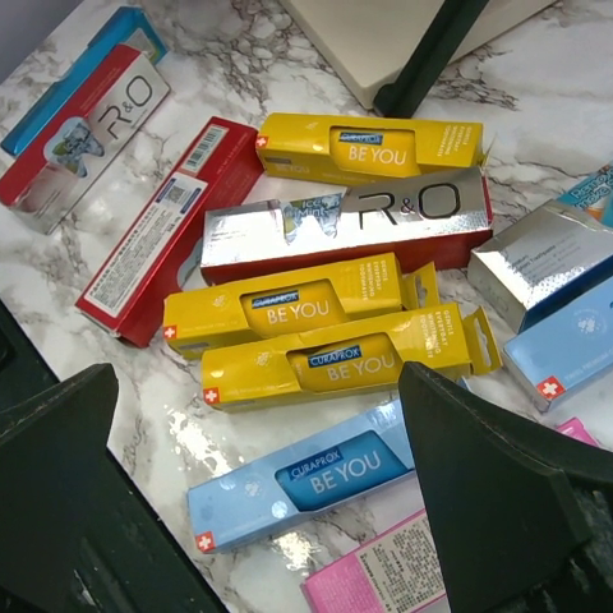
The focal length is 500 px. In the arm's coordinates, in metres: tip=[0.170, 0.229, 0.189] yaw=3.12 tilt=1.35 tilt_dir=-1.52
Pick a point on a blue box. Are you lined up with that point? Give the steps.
Blue box: at (358, 456)
Going straight down, the gripper lands at: (355, 459)
Error right in the image ≈ 0.002 m
Error up in the image ≈ 0.001 m
Image right, in the arm's axes = (cos(yaw), sin(yaw)) = (cos(3.12), sin(3.12)) = (-1.000, 0.022)
Image up, in the arm's axes = (-sin(yaw), cos(yaw)) = (-0.022, -1.000)
Move = error right * image right + error up * image up = 0.002 * (-1.000, 0.022) + 0.001 * (-0.022, -1.000) = (-0.002, -0.001) m
Target = tip + move = (0.170, 0.229) + (-0.002, -0.001) = (0.168, 0.228) m
Distance to move = sqrt((-0.002)^2 + (-0.001)^2) = 0.002 m
Lined up (within 0.02 m)? 0.002 < 0.02, so yes
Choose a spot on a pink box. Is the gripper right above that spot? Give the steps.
Pink box: at (392, 574)
Going straight down, the gripper lands at: (355, 459)
Error right in the image ≈ 0.015 m
Error up in the image ≈ -0.057 m
Image right, in the arm's axes = (cos(yaw), sin(yaw)) = (cos(3.12), sin(3.12)) = (-1.000, 0.022)
Image up, in the arm's axes = (-sin(yaw), cos(yaw)) = (-0.022, -1.000)
Move = error right * image right + error up * image up = 0.015 * (-1.000, 0.022) + (-0.057) * (-0.022, -1.000) = (-0.014, 0.057) m
Target = tip + move = (0.170, 0.229) + (-0.014, 0.057) = (0.156, 0.286) m
Distance to move = sqrt((-0.014)^2 + 0.057^2) = 0.059 m
Lined up (within 0.02 m)? 0.059 >= 0.02, so no
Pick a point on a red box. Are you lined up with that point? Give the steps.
Red box: at (153, 258)
Going straight down, the gripper lands at: (355, 459)
Error right in the image ≈ -0.129 m
Error up in the image ≈ 0.146 m
Image right, in the arm's axes = (cos(yaw), sin(yaw)) = (cos(3.12), sin(3.12)) = (-1.000, 0.022)
Image up, in the arm's axes = (-sin(yaw), cos(yaw)) = (-0.022, -1.000)
Move = error right * image right + error up * image up = -0.129 * (-1.000, 0.022) + 0.146 * (-0.022, -1.000) = (0.126, -0.149) m
Target = tip + move = (0.170, 0.229) + (0.126, -0.149) = (0.296, 0.080) m
Distance to move = sqrt(0.126^2 + (-0.149)^2) = 0.195 m
Lined up (within 0.02 m)? 0.195 >= 0.02, so no
